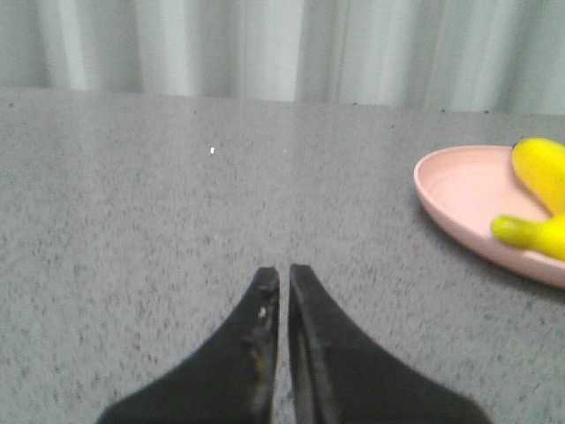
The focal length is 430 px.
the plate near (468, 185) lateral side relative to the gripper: right
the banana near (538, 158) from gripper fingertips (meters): 0.326
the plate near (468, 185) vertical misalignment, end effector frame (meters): down 0.054
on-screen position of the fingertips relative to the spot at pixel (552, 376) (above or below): above
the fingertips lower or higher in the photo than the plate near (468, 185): lower
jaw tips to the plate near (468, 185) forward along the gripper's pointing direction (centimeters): 26.0
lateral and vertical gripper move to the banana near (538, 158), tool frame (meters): right 0.212 / down 0.026
